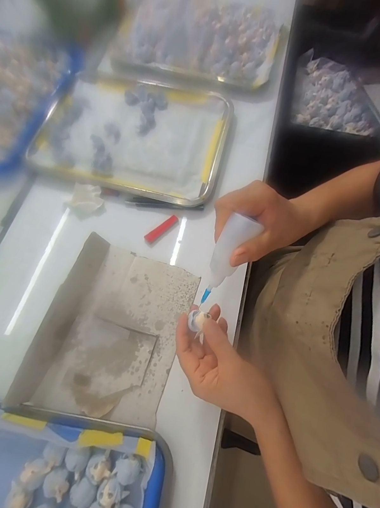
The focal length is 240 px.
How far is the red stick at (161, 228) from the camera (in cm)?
39.8
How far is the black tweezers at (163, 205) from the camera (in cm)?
40.7
